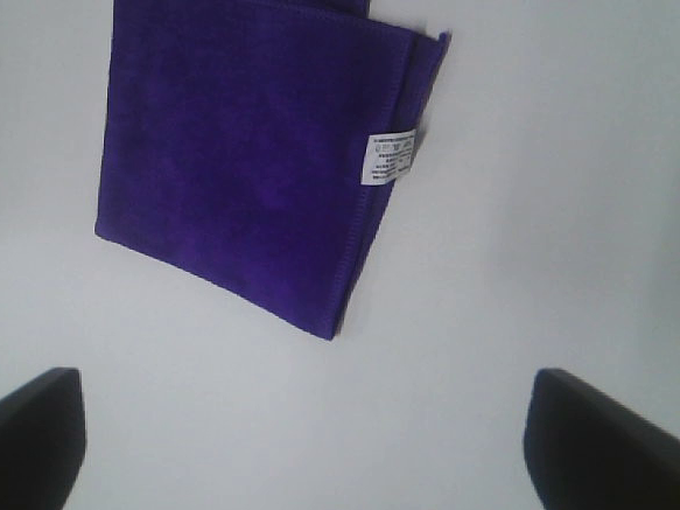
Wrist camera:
Does the TCP fall short of the purple towel located at (245, 104) after 33 cm along its heading?
[A] No [B] Yes
Answer: [A]
Can you confirm the purple towel located at (245, 104) lies to the right of the end effector?
[A] No [B] Yes
Answer: [A]
Is the white label to the gripper's left or to its right?
[A] left [B] right
Answer: [B]
Guess how far the white label is from the lens.
[A] 14 cm [B] 29 cm [C] 20 cm
Answer: [B]
Give the up/down error between the gripper's forward axis and the purple towel located at (245, 104), measured in the wrist camera view.
[A] 4 cm up [B] 4 cm down
Answer: [A]
